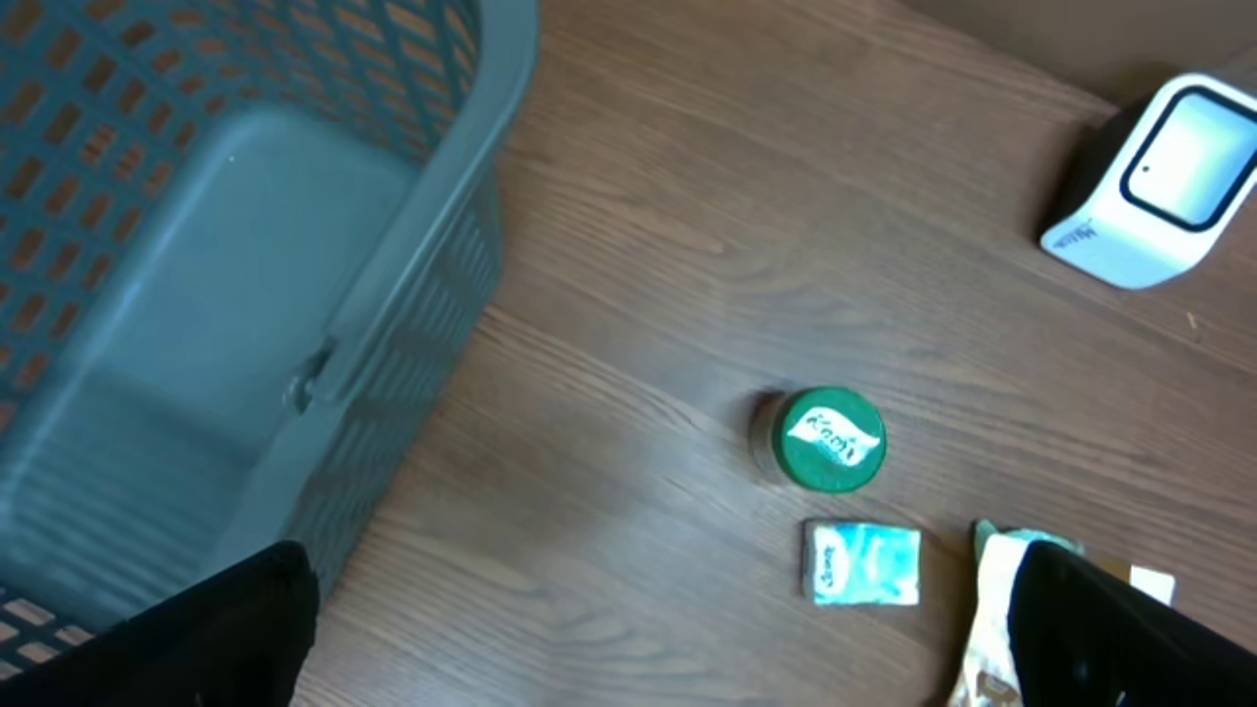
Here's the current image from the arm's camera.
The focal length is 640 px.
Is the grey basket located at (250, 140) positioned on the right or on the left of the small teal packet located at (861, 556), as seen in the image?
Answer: Left.
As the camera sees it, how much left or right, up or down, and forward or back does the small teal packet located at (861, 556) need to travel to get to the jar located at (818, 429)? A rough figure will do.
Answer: Left: 0.04 m, up: 0.09 m and back: 0.05 m.
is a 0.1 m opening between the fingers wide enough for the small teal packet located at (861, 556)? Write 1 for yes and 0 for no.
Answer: 1
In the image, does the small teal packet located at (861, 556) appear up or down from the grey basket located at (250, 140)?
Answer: Down.
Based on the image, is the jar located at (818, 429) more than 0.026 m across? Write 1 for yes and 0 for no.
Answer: 1
